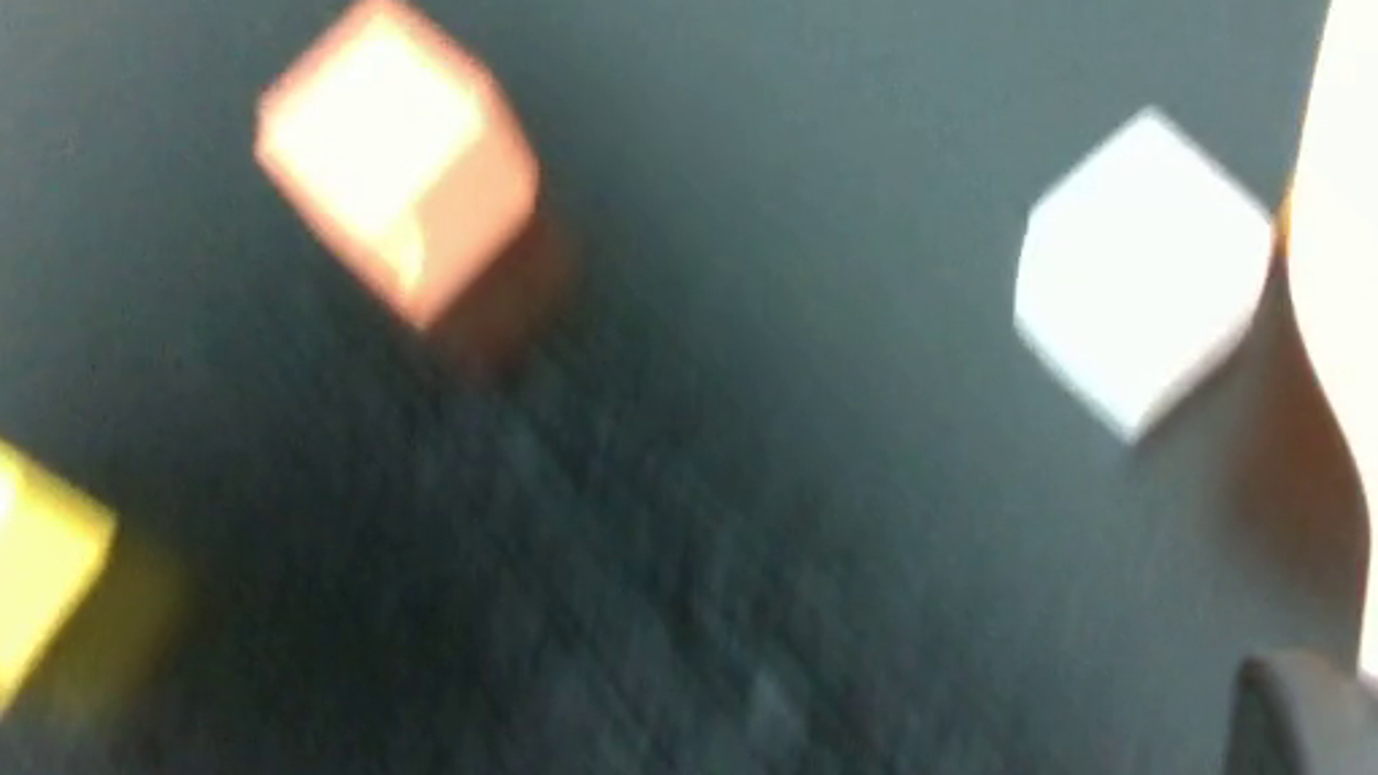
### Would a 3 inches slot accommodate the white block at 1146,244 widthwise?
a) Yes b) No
a

